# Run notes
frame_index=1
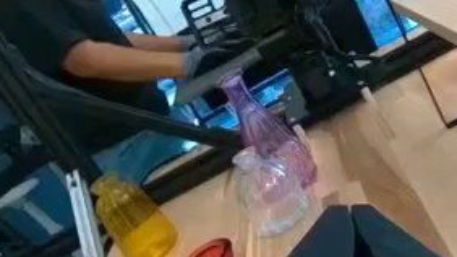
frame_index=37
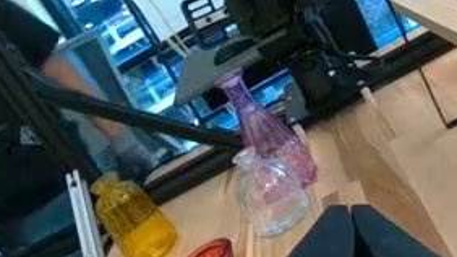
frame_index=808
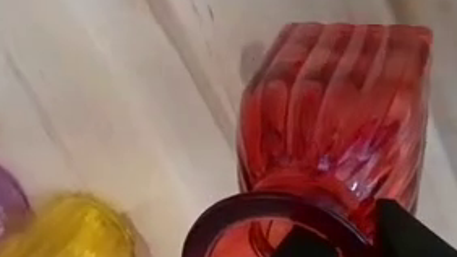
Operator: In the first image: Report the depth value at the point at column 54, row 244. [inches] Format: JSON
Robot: {"estimate_in": 34.2}
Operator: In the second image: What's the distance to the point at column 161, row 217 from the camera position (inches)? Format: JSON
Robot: {"estimate_in": 25.6}
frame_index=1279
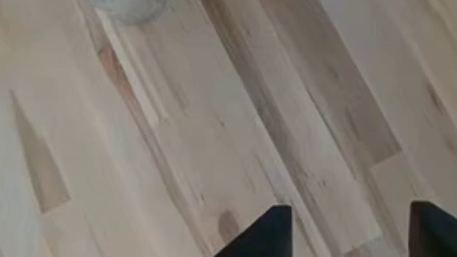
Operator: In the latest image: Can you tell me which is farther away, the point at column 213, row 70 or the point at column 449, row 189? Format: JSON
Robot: {"estimate": "point at column 213, row 70"}
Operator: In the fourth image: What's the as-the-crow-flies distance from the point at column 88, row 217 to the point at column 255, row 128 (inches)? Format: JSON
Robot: {"estimate_in": 6.6}
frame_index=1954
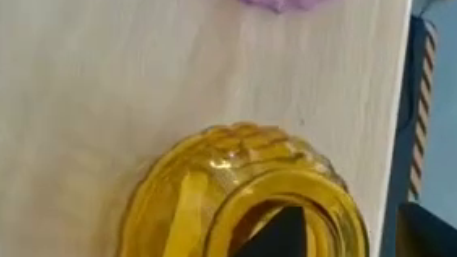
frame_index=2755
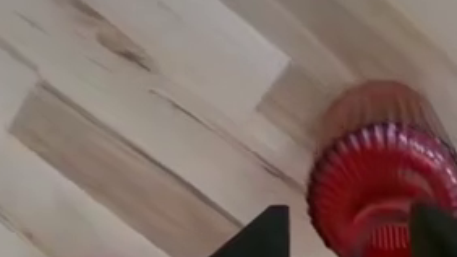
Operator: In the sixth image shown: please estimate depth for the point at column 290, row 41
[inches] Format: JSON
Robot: {"estimate_in": 10.3}
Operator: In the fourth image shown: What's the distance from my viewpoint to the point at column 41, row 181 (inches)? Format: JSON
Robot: {"estimate_in": 19.3}
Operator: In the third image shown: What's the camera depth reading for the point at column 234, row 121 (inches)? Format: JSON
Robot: {"estimate_in": 10.1}
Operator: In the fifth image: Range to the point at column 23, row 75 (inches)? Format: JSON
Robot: {"estimate_in": 7.2}
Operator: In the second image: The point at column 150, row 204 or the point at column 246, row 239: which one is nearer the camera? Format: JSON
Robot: {"estimate": "point at column 246, row 239"}
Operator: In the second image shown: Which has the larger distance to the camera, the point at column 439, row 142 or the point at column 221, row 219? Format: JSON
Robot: {"estimate": "point at column 221, row 219"}
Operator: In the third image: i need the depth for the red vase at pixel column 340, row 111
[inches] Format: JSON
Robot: {"estimate_in": 4.7}
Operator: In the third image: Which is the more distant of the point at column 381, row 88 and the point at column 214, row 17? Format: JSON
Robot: {"estimate": "point at column 214, row 17"}
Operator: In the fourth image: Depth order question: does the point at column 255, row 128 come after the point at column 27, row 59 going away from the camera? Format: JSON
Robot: {"estimate": false}
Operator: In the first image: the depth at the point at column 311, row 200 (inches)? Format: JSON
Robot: {"estimate_in": 21.5}
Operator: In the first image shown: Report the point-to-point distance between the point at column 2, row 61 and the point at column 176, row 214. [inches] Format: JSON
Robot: {"estimate_in": 12.2}
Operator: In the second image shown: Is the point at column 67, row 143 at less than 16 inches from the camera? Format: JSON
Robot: {"estimate": false}
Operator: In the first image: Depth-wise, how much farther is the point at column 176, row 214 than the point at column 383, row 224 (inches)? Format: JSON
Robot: {"estimate_in": 25.3}
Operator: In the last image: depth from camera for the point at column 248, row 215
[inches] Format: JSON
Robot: {"estimate_in": 11.4}
